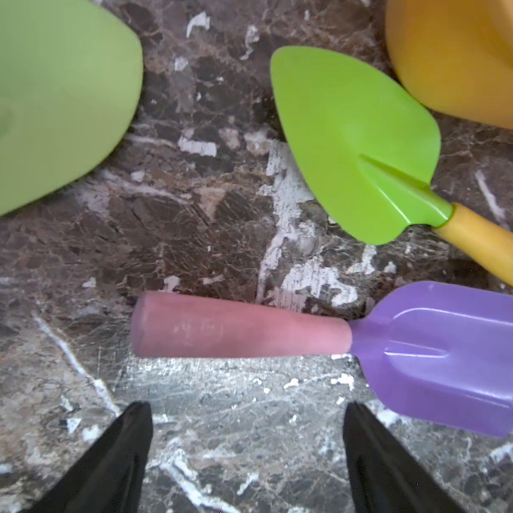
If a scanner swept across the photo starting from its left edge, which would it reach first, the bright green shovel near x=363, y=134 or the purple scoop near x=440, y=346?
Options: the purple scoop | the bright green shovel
the bright green shovel

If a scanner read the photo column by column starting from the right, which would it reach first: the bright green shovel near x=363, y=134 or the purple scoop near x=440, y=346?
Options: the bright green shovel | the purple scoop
the purple scoop

